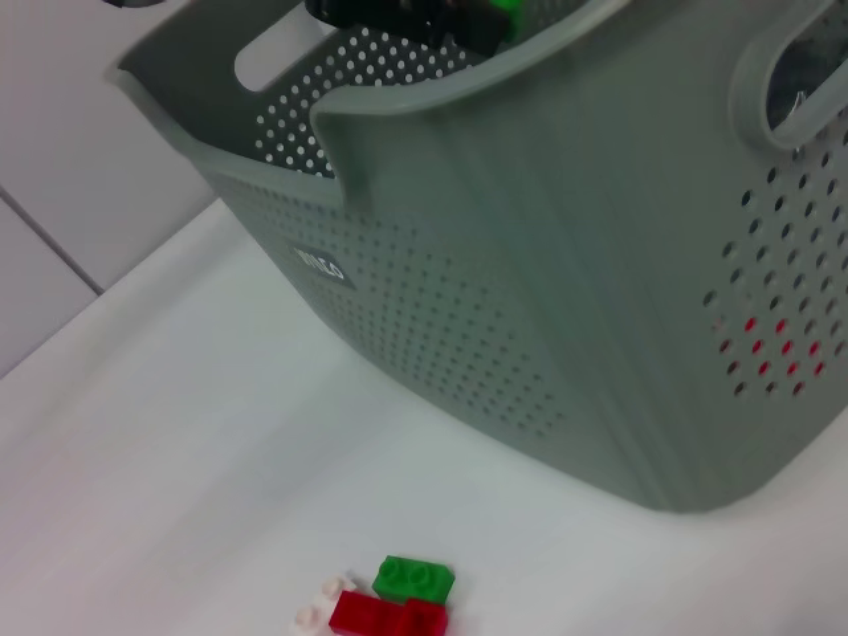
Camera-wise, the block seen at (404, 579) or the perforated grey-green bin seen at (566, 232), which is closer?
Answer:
The perforated grey-green bin
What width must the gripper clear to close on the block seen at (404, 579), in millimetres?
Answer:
15 mm
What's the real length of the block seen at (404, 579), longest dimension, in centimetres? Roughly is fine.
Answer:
3 cm
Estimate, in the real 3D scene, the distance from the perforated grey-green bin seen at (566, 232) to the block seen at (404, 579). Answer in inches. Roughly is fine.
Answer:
7 in
